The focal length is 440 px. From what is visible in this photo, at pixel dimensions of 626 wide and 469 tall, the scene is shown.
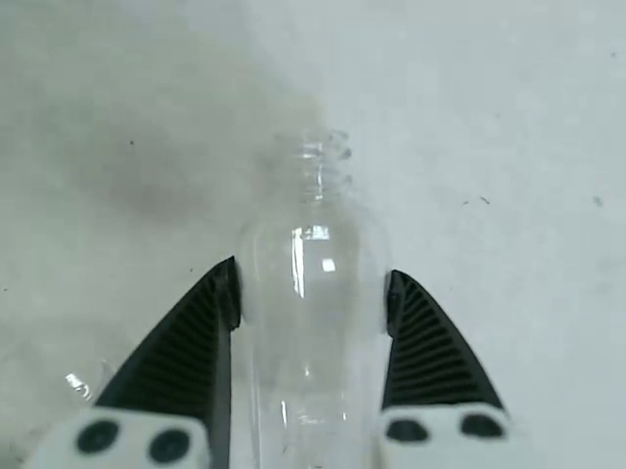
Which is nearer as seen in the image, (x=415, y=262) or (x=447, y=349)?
(x=447, y=349)

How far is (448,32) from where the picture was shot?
0.118 metres

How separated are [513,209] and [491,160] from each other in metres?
0.018

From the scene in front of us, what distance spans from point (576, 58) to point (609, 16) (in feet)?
0.040

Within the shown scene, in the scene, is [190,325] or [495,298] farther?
[495,298]

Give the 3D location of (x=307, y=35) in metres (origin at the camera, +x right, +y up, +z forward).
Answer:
(-0.004, 0.054, 0.121)

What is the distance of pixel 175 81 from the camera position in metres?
0.127

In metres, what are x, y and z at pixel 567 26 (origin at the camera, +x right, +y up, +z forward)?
(0.065, 0.055, 0.116)

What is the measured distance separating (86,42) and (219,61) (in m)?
0.037

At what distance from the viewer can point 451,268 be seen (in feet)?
0.487

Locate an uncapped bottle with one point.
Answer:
[311, 225]

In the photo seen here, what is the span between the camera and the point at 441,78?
0.405 ft

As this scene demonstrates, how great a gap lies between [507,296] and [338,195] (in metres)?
0.068

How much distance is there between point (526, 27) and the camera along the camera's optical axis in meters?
0.117

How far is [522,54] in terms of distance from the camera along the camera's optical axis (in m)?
0.120

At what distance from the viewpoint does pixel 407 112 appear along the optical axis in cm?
12.8

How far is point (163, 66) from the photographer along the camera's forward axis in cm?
12.5
